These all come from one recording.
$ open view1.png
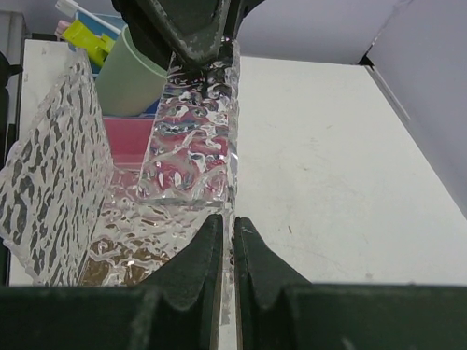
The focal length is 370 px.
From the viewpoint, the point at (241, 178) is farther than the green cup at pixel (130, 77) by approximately 131 mm.
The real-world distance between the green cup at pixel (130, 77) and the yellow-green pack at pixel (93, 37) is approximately 147 mm.
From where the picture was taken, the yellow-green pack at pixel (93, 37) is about 514 mm away.
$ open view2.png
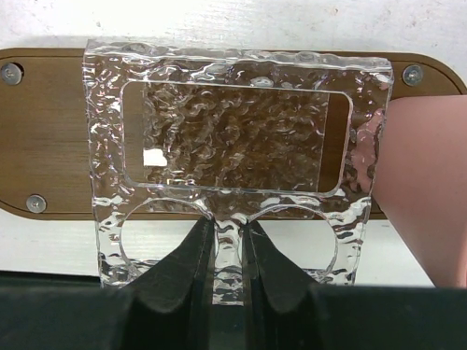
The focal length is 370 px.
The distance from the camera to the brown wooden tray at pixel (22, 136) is 212 mm.
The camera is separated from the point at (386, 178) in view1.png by 647 mm.
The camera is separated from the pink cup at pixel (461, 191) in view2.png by 100 mm.
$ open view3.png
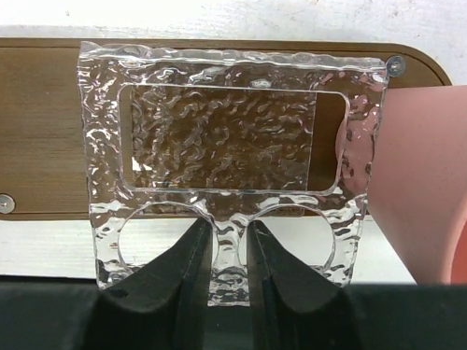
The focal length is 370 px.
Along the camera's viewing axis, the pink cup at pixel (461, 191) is 88 mm out.
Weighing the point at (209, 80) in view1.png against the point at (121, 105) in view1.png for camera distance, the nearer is the point at (209, 80) in view1.png.
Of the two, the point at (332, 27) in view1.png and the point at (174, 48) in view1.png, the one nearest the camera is the point at (174, 48) in view1.png.
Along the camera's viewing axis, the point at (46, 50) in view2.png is 199 mm out.
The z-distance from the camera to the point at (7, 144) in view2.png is 213 mm.
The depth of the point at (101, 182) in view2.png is 129 mm.
